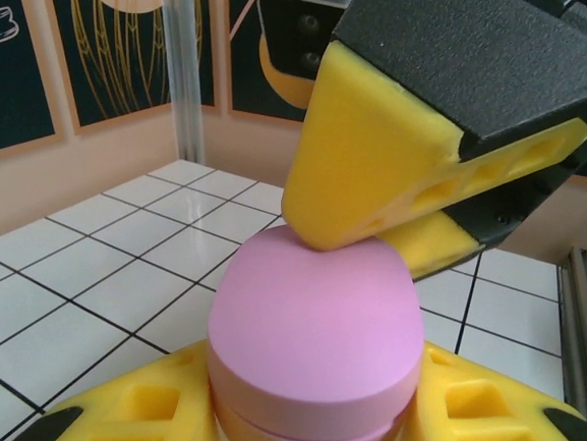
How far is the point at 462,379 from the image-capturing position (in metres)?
0.069

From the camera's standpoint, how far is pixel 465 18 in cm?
7.5

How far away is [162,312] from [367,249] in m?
0.405

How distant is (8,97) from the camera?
0.543 metres

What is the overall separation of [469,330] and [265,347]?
438 millimetres

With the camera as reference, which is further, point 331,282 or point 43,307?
point 43,307

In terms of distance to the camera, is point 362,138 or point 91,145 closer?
point 362,138

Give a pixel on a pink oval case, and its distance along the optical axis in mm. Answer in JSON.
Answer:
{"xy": [316, 328], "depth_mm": 68}

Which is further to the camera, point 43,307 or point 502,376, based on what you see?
point 43,307

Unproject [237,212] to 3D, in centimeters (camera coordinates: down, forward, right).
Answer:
(-1.3, 65.3, -9.0)

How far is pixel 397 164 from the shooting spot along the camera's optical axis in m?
0.072

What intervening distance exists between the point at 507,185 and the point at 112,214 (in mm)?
607

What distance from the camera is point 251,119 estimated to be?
787mm

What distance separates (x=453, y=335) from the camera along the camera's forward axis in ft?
1.424

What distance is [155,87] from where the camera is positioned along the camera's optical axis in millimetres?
764

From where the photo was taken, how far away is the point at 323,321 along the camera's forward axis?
0.227 feet

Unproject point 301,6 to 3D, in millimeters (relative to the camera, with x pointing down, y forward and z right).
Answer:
(-78, 146, 3)
